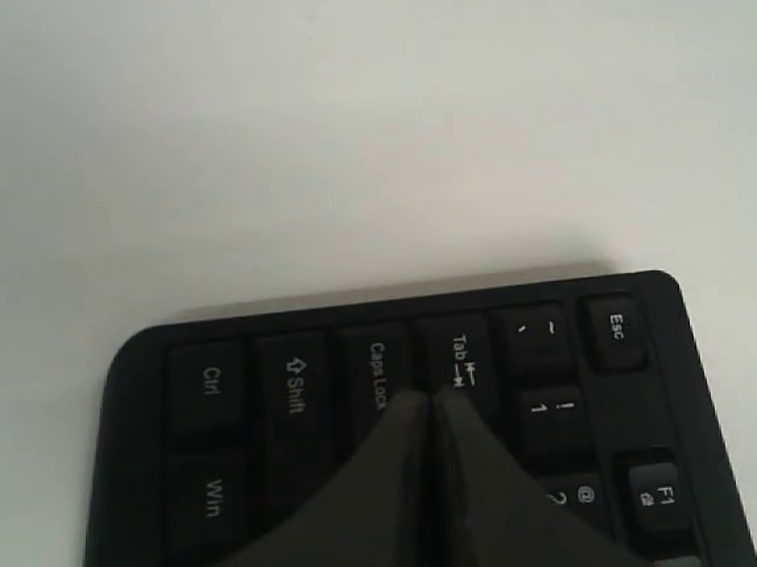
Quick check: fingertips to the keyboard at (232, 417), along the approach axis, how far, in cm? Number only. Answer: 2.4
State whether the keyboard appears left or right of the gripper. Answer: left
